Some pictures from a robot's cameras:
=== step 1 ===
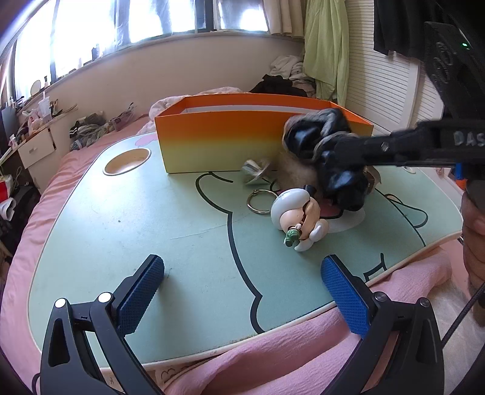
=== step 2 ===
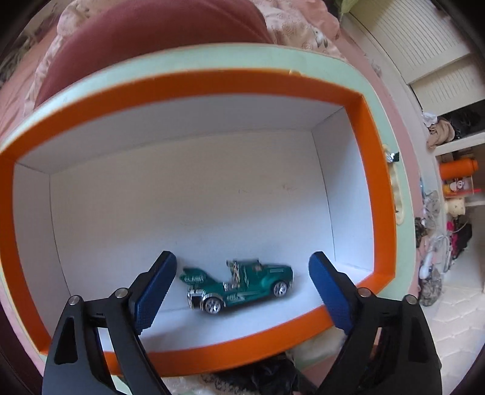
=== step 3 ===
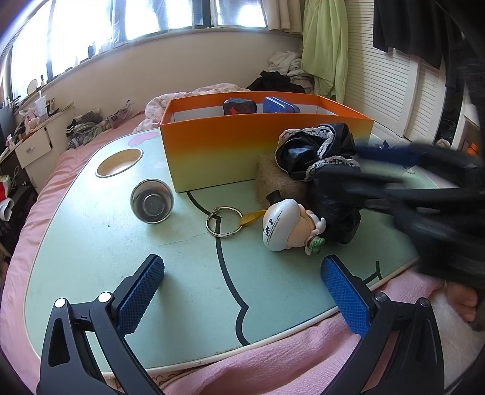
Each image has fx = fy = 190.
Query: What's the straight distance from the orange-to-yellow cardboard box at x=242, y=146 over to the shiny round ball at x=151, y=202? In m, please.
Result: 0.092m
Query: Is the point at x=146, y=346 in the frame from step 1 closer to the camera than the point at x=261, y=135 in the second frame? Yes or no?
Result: yes
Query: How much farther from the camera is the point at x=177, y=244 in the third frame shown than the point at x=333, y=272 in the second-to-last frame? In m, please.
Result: 0.053m
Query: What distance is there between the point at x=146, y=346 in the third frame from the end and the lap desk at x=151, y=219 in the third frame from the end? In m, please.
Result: 0.115m
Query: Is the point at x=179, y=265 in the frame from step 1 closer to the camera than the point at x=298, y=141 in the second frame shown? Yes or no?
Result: yes
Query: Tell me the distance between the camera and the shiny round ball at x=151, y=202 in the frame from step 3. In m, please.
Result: 0.143m
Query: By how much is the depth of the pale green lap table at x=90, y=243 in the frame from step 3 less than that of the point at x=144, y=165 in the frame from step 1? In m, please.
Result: 0.109m
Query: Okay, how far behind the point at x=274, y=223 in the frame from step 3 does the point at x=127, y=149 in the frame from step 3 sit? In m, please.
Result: 0.135m
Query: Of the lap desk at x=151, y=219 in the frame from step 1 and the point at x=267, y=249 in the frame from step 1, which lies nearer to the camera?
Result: the point at x=267, y=249 in the frame from step 1
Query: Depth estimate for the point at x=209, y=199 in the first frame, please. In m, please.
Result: 0.184m
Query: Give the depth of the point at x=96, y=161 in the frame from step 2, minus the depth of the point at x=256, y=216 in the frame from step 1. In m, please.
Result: -0.054m
